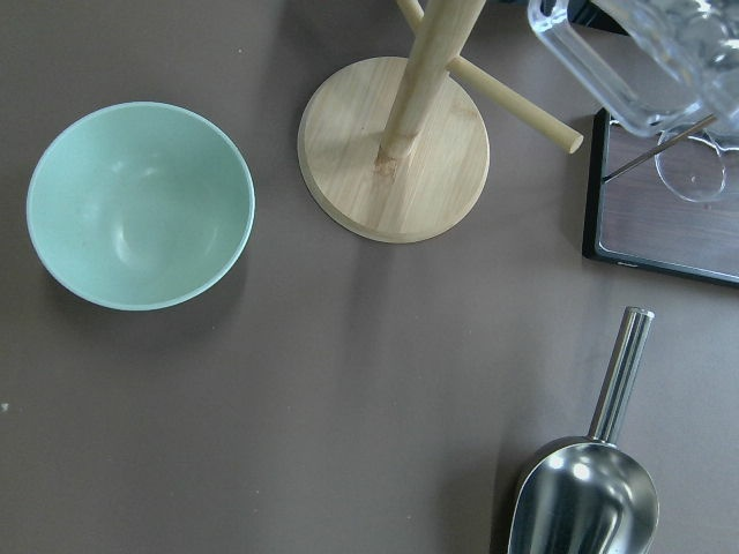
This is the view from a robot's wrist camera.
Which vertical rule-of-thirds line is the pale green bowl located at 140,208 nearer to: left or right? Answer: left
If the steel scoop located at 586,501 were knocked straight sideways toward the farther of the photo's left and right edges, which edge would it head for, left or right? Answer: left
Does the steel scoop located at 586,501 come before or after the image centre in a right-to-left scan? Answer: before
